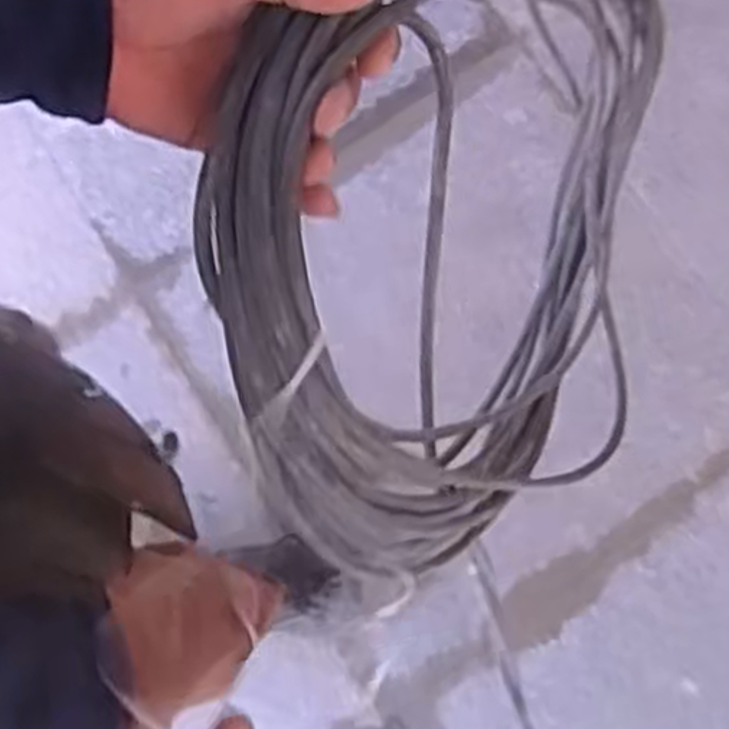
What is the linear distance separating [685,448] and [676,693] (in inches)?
10.58

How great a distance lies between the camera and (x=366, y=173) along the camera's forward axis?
4.604 ft

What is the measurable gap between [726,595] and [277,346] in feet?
3.111

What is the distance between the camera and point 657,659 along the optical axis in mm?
1297

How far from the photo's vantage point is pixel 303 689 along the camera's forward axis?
1.331m

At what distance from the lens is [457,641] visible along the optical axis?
130.8 cm

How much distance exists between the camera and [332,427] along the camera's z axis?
1.844 ft

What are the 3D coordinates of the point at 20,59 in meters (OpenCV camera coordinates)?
(-0.145, -0.129, 0.463)

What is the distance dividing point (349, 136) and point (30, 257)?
0.435m

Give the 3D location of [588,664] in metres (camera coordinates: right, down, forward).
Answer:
(0.257, 0.336, 1.313)

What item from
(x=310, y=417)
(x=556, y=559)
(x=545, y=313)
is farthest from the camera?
(x=556, y=559)

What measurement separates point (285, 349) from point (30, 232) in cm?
103.6

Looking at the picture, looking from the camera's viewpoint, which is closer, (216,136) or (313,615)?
(216,136)

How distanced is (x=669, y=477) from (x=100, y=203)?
2.568 ft

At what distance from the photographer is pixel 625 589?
130.3 centimetres

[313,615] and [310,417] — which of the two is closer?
[310,417]

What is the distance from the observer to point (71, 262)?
143.3 cm

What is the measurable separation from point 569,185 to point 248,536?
62.8 cm

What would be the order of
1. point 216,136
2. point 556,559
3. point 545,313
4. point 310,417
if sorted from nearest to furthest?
point 216,136, point 310,417, point 545,313, point 556,559

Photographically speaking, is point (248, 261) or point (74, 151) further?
point (74, 151)

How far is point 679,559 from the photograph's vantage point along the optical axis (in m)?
1.296

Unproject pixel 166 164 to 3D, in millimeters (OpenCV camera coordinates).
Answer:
(-252, -256, 1406)

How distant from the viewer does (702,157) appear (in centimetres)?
137.6
